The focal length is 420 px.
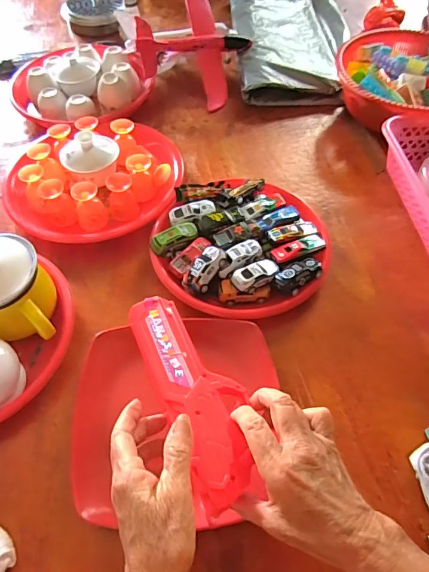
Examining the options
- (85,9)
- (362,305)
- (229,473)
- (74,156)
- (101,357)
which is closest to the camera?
(229,473)

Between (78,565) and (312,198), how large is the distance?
1.692 ft

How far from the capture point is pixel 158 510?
0.287 meters

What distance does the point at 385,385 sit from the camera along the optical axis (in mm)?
470

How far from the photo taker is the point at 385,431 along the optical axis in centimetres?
44.0

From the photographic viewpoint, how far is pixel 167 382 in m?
0.375

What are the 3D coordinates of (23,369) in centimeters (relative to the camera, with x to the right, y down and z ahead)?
(-21.4, 9.3, 46.7)

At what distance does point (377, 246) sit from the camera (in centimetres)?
57.4

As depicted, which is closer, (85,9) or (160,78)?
(160,78)

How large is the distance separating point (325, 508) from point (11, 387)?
0.323 m

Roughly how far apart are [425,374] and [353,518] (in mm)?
233

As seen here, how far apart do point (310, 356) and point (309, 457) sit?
178mm

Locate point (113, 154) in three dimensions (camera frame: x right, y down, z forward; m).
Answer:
(-0.144, -0.187, 0.594)

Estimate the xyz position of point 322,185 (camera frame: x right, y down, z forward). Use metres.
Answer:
(0.165, -0.153, 0.641)

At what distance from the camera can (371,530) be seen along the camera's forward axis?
29.6cm

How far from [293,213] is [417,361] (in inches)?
9.23

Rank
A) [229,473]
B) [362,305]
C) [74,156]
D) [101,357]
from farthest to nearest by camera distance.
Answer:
1. [74,156]
2. [362,305]
3. [101,357]
4. [229,473]

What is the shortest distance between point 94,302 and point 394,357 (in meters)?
0.362

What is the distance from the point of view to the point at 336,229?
0.593 metres

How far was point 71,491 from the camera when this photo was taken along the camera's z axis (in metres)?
0.397

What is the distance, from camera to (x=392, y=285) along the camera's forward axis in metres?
0.529

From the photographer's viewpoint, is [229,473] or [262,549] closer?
[229,473]

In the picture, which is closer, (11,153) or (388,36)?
(11,153)
